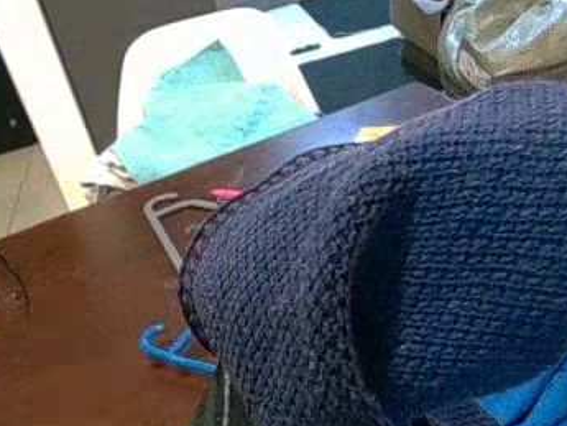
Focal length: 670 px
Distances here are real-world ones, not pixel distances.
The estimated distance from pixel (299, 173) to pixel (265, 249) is 0.6 in.
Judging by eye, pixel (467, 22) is 68.7 in from the camera.
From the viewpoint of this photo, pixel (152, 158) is 34.7 in away.
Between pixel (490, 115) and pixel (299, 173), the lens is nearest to pixel (490, 115).
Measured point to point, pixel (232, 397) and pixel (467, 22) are 70.8 in apart.
